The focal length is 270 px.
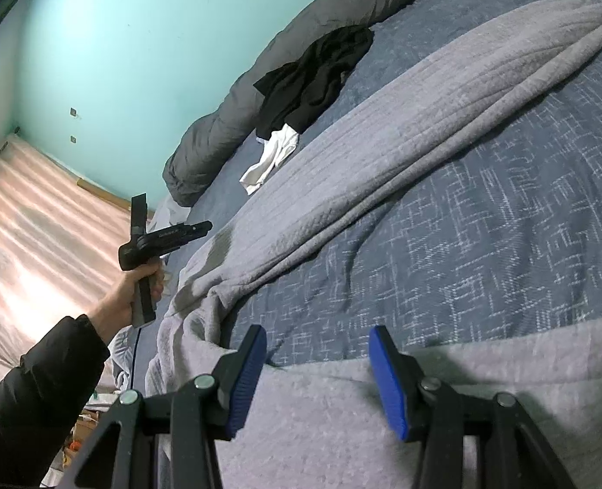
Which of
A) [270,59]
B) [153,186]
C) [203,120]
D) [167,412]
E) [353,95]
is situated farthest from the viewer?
[153,186]

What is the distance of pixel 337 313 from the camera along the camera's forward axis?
192mm

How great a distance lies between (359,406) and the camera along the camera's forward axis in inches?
4.98

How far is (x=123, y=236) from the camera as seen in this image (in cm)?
174.4

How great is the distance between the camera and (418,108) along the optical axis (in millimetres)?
186

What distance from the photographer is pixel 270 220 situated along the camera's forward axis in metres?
0.324

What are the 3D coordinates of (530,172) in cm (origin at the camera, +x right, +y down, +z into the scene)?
(13.6, -4.7, 11.1)

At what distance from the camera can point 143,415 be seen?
0.060 meters

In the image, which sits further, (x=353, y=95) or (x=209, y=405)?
(x=353, y=95)

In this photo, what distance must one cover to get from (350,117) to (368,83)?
13.9cm

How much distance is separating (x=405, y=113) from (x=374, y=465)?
0.258m

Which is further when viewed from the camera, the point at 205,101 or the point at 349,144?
the point at 205,101

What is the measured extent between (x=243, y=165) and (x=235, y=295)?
56.0 cm

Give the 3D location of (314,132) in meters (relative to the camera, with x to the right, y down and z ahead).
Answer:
(0.020, -0.193, 0.429)

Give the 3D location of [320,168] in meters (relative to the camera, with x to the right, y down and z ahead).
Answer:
(0.021, -0.088, 0.298)

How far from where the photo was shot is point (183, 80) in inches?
40.88

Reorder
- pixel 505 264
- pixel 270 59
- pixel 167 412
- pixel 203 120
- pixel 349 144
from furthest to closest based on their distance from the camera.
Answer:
pixel 203 120
pixel 270 59
pixel 349 144
pixel 505 264
pixel 167 412

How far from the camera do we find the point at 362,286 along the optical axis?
18.6cm

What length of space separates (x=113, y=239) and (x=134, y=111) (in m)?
1.000

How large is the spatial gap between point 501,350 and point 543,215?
77 millimetres

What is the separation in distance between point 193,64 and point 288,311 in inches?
50.12

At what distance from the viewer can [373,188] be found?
0.648 ft

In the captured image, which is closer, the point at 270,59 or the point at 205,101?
the point at 270,59
